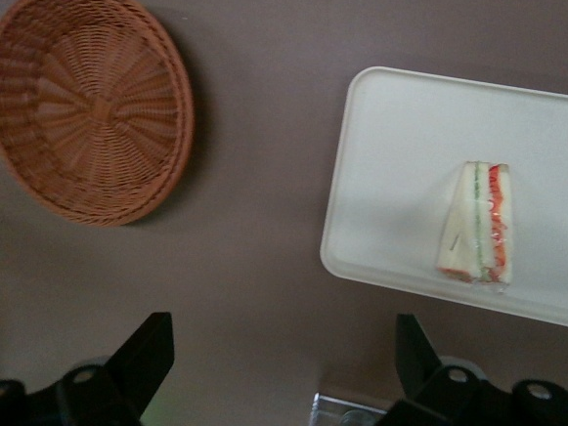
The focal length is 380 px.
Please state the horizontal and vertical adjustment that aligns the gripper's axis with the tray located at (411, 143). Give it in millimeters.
The gripper should go 128 mm to the right and 67 mm up.
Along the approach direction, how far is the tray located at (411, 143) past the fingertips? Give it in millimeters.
Estimated 303 mm.
